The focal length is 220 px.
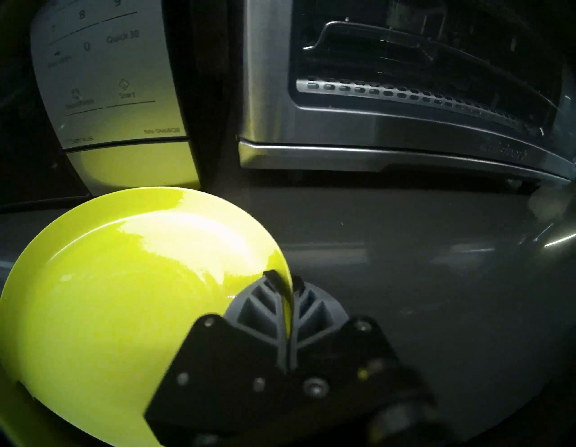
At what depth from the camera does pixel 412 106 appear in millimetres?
125

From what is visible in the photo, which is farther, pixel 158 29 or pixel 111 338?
pixel 111 338

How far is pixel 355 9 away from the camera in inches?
3.61

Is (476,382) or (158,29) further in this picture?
(476,382)

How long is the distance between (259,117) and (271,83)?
0.019m

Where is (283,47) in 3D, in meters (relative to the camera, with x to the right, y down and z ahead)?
(-0.001, -0.079, 0.093)

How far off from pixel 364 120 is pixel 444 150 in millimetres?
66

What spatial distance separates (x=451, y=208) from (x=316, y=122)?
15.5cm

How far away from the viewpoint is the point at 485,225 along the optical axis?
0.566ft

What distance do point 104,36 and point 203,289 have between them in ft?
0.468

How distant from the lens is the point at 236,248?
0.461ft

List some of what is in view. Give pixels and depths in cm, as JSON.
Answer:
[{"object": "toaster oven", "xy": [405, 103], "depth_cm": 12.5}]

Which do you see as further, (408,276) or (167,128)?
(408,276)

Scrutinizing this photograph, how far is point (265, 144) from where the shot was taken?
129mm

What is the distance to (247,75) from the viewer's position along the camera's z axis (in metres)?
0.102

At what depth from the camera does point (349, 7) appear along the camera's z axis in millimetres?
91

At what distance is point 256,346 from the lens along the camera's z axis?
6.5 centimetres

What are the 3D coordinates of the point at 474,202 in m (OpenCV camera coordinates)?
(0.187, -0.015, 0.191)
